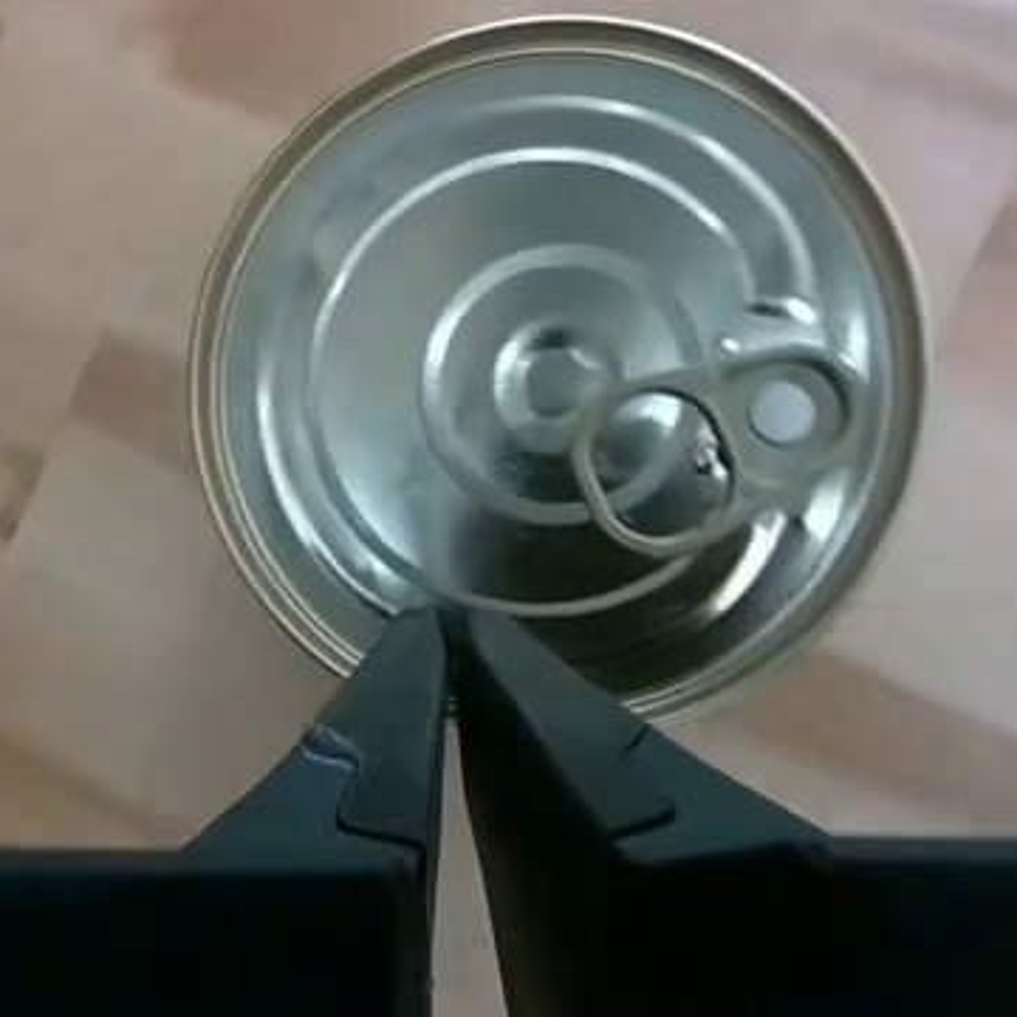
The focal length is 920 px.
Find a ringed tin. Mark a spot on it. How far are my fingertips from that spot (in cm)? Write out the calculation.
Where the fingertips would meet: pixel (462, 660), depth ≈ 10.9 cm
Ringed tin: pixel (560, 329), depth ≈ 13.5 cm
Forward = object depth - fingertip depth = 13.5 - 10.9 = 2.6 cm
Right of the fingertips ≈ 1.7 cm
Down from the fingertips ≈ -4.4 cm
Straight-line distance = √(forward² + right² + down²) = √(2.6² + 1.7² + (-4.4)²) = 5.4 cm
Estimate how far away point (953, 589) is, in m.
0.14
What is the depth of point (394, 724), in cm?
7.5
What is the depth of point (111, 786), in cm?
16.6
